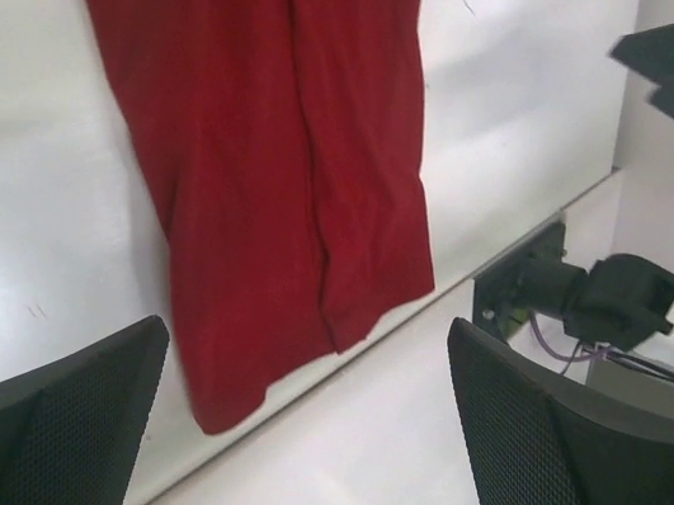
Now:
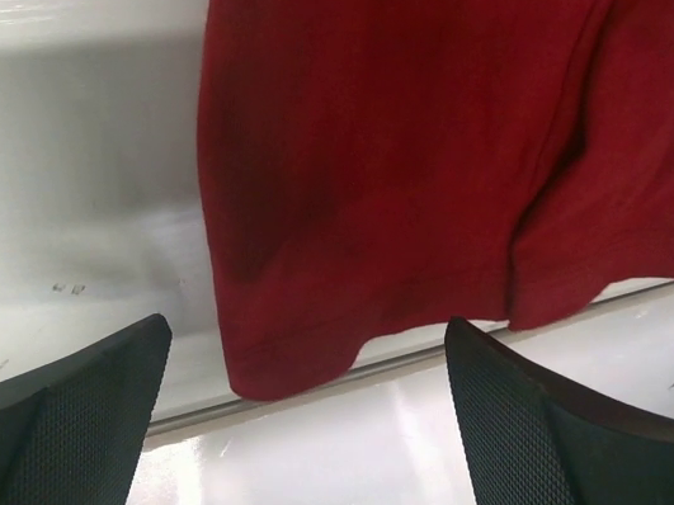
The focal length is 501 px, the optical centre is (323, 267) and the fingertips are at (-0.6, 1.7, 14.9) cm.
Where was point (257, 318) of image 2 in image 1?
[206, 379]
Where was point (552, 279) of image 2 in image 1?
[348, 320]
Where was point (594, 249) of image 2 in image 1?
[362, 298]
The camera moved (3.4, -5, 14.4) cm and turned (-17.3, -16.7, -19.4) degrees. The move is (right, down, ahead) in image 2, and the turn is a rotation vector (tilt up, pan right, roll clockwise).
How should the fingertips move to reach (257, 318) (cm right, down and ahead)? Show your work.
In image 1: (206, 379)
Lens distortion: small
With the camera's turn undone = (206, 379) rotated by (17.3, 16.7, 19.4) degrees = (349, 208)
Parallax in y = 208 - 318 = -110 px
Pixels from centre = 208 - 267 = -59 px
Depth = (focal length * move down - pixels from centre * move ahead) / parallax = (501 * (-5) - (-59) * 14.4) / (-110) = (-2505 - (-849.6)) / (-110) = -1655.4 / (-110) = 15.0 cm
Right of the camera = (x - centre x) * depth / focal length = (257 - 323) * 15.0 / 501 = -2.0 cm
Down from the camera = (y - centre y) * depth / focal length = (318 - 267) * 15.0 / 501 = 1.5 cm
From the fingertips = (right, down, depth) - fingertips = (-2.0, 1.5, 15.0) - (-0.6, 1.7, 14.9) = (-1.4, -0.2, 0.1) cm
Would the fingertips close on that exact spot? yes
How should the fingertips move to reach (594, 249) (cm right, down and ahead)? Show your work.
In image 1: (362, 298)
Lens distortion: small
With the camera's turn undone = (362, 298) rotated by (17.3, 16.7, 19.4) degrees = (531, 182)
Parallax in y = 182 - 249 = -67 px
Pixels from centre = 182 - 267 = -85 px
Depth = (focal length * move down - pixels from centre * move ahead) / parallax = (501 * (-5) - (-85) * 14.4) / (-67) = (-2505 - (-1224)) / (-67) = -1281 / (-67) = 19.1 cm
Right of the camera = (x - centre x) * depth / focal length = (594 - 323) * 19.1 / 501 = 10.3 cm
Down from the camera = (y - centre y) * depth / focal length = (249 - 267) * 19.1 / 501 = -0.7 cm
From the fingertips = (right, down, depth) - fingertips = (10.3, -0.7, 19.1) - (-0.6, 1.7, 14.9) = (10.9, -2.4, 4.2) cm
Would the fingertips close on that exact spot? no
